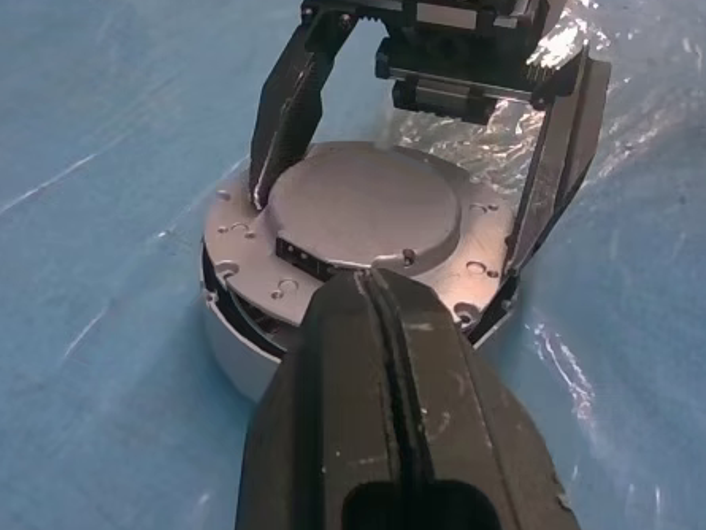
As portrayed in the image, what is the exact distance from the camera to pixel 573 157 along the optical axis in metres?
0.174

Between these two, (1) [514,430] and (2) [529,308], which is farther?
(2) [529,308]

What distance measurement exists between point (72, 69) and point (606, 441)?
30.6 cm

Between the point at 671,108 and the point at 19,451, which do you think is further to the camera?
the point at 671,108

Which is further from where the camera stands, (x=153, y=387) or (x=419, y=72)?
(x=419, y=72)

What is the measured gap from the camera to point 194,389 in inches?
7.36

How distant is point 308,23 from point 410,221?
0.081 meters

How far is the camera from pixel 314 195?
17.9 centimetres

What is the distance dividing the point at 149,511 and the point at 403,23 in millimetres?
166

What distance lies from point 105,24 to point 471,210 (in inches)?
11.28

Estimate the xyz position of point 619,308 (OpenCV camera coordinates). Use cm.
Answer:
(9.4, 1.5, 22.7)

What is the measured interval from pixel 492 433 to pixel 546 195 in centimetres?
11.8

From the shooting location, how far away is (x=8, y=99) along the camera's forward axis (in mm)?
294

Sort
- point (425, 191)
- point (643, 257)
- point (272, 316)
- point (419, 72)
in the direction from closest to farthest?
point (272, 316), point (425, 191), point (419, 72), point (643, 257)

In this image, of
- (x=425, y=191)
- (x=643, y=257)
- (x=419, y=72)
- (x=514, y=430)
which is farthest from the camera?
(x=643, y=257)

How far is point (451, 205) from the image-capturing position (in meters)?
0.178

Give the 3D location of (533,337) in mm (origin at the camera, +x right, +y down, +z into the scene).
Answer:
(60, 24, 213)

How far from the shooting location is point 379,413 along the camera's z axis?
0.066m

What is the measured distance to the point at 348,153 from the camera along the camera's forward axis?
0.633 ft

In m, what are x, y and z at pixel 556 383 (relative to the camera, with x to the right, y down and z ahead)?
(0.063, 0.037, 0.201)

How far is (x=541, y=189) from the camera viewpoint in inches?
6.79

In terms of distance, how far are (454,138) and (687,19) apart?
0.237m

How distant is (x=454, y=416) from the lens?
0.066 metres
